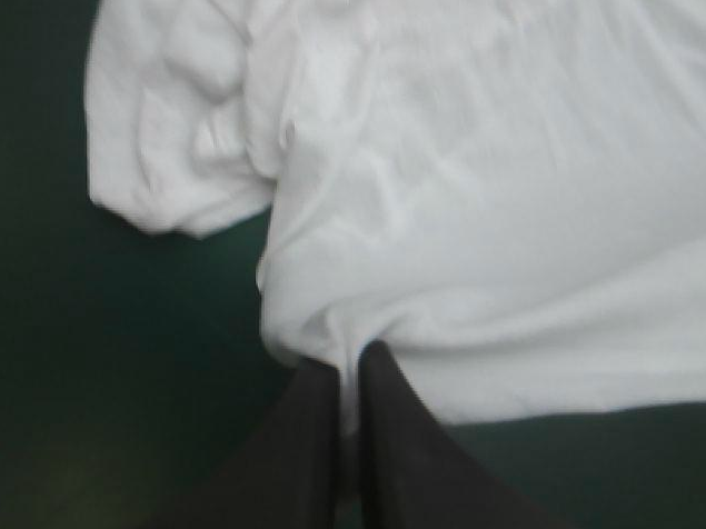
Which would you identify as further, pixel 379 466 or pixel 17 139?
pixel 17 139

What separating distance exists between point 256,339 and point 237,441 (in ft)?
0.175

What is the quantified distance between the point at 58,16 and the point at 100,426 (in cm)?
24.5

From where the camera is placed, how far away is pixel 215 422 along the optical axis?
11.67 inches

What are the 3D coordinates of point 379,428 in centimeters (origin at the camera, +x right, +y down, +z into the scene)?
(0.4, 2.4, 8.4)

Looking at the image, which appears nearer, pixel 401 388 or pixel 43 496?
pixel 401 388

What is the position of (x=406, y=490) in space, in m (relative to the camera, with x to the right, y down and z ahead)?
(0.006, 0.027, 0.067)

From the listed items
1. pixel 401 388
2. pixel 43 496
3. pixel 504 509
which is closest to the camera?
pixel 504 509

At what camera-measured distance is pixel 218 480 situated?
7.0 cm

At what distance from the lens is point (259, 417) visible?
0.978 ft

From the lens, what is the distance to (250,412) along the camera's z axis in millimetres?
298

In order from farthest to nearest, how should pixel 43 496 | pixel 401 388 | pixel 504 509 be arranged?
pixel 43 496, pixel 401 388, pixel 504 509

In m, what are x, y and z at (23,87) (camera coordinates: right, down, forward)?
(-0.194, -0.105, 0.322)

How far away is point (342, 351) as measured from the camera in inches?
4.38

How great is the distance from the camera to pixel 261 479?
2.76 inches

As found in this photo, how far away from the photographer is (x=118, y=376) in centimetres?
29.7

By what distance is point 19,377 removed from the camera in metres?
0.294

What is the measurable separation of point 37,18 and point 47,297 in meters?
0.173

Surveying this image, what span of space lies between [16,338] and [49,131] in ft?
0.389

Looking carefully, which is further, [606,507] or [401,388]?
[606,507]

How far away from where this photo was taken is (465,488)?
0.068m

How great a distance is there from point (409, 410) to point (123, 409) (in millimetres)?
249
